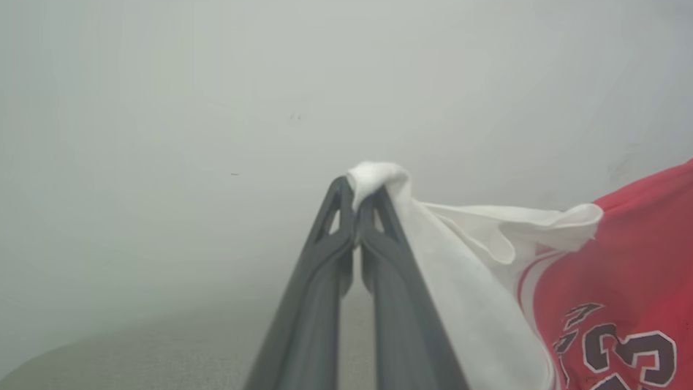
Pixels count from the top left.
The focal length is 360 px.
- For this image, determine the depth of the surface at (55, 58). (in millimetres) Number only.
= 505
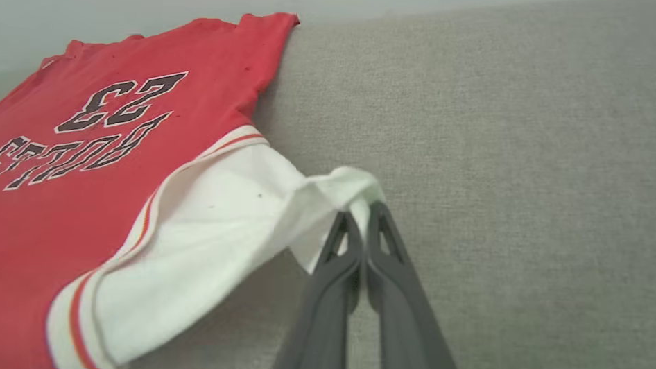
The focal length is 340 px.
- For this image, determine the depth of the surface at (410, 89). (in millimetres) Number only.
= 248
